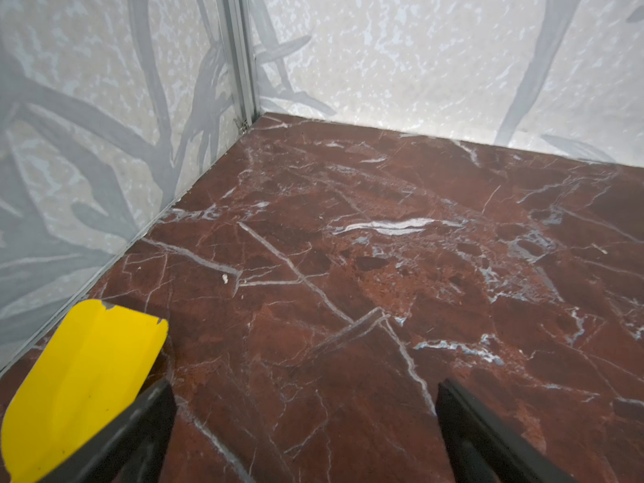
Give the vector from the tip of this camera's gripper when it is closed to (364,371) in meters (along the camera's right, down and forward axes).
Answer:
(0.033, 0.027, 0.081)

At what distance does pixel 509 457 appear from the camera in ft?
0.213

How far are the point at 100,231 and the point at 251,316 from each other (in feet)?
0.665

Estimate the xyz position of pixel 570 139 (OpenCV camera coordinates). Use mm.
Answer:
(327, -125, 378)

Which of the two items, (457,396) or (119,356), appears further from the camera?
(119,356)

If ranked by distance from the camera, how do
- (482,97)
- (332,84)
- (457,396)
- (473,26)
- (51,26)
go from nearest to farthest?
(457,396) < (51,26) < (473,26) < (482,97) < (332,84)

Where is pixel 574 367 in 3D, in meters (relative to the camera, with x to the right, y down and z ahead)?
(0.160, 0.075, 0.184)

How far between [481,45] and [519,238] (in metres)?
0.235

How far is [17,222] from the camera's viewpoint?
0.663ft

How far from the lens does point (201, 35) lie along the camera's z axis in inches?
13.47

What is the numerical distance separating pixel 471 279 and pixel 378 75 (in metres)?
0.297

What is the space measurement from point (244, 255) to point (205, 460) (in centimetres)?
13.4

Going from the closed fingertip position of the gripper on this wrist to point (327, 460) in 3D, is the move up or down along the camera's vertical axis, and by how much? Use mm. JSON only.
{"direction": "down", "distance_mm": 58}

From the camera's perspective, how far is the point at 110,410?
13.7 centimetres

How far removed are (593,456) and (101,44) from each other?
447 mm

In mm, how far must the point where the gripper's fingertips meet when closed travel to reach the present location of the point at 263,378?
86

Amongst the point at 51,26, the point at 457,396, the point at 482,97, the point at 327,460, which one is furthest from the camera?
the point at 482,97

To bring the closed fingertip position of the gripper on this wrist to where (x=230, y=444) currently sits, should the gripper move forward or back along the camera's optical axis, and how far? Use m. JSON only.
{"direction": "forward", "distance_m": 0.052}

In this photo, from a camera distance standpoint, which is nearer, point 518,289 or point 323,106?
point 518,289

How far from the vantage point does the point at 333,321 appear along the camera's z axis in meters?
0.197

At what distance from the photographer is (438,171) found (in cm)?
32.6

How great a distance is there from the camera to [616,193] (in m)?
0.308

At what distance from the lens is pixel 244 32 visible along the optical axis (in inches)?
14.81

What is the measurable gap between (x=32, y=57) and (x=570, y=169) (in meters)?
0.530

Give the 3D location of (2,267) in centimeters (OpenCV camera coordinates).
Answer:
(-25.3, 1.9, 19.8)

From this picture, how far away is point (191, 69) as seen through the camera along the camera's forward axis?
340mm

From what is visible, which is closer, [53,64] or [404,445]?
[404,445]
